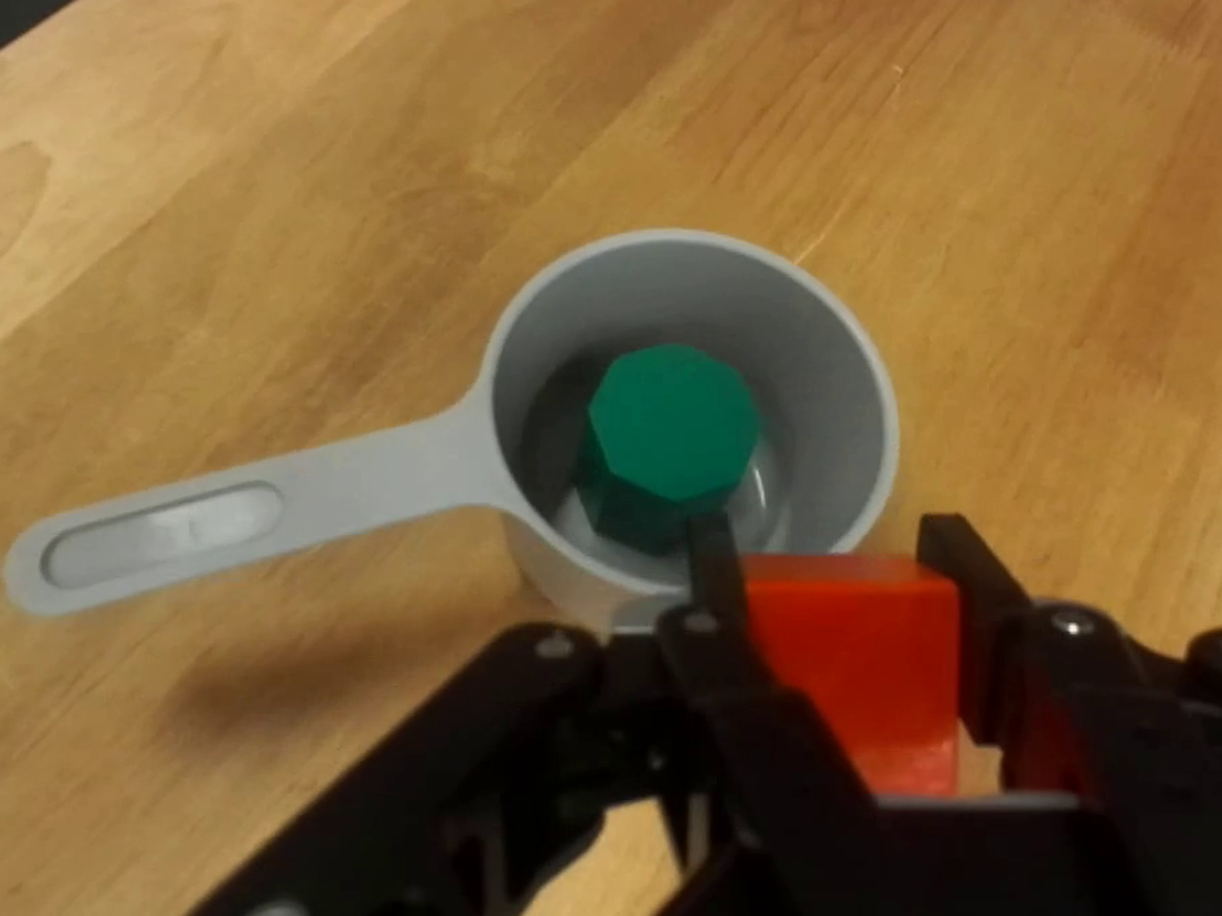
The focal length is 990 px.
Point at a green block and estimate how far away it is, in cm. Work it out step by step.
Pixel: (674, 420)
Endpoints: (620, 542), (704, 354)
Span in pixels = sqrt((704 - 620)**2 + (542 - 354)**2) = 206 px
Actual span ~ 4.8 cm
Distance = focal length * actual span / span in pixels = 990 * 4.8 / 206 = 23.1 cm
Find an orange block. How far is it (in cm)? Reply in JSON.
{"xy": [853, 616], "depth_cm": 14.7}
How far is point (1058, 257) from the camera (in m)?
0.312
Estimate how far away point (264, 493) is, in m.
0.183
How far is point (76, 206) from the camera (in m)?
0.264
